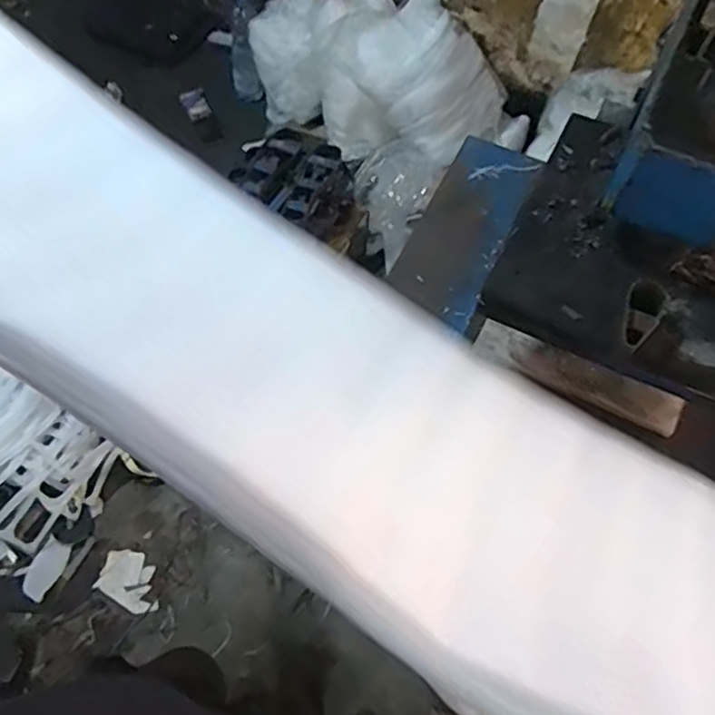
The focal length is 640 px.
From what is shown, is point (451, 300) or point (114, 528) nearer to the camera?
point (451, 300)

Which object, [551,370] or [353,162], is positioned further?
[353,162]

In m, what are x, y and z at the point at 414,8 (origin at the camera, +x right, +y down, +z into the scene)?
(0.129, -0.794, 1.459)

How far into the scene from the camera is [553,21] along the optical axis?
1507 mm

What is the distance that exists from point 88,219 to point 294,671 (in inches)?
42.27

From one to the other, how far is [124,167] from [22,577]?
3.574ft

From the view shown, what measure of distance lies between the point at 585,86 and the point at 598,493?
1.33 m

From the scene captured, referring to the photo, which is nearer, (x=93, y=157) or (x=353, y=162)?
(x=93, y=157)

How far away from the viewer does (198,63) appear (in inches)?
84.42

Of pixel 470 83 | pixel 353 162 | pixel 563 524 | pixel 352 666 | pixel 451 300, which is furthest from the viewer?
pixel 353 162

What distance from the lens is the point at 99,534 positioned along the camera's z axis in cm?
132.9

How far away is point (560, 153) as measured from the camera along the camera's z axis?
0.72 metres

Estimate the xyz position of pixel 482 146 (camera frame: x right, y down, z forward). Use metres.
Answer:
(0.171, -0.289, 0.877)

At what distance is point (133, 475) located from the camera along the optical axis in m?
1.38

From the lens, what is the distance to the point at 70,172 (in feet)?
1.62

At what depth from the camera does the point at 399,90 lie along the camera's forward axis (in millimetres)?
1478

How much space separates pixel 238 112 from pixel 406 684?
65.05 inches

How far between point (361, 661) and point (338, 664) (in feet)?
0.15

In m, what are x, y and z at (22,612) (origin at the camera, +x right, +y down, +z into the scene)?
(-0.665, 0.507, 1.272)

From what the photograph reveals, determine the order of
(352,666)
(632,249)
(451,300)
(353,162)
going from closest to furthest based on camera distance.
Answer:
1. (632,249)
2. (451,300)
3. (352,666)
4. (353,162)

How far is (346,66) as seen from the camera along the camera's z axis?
151.0 centimetres

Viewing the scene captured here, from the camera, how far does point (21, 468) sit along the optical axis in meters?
1.31

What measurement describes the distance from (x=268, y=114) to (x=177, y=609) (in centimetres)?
135.3
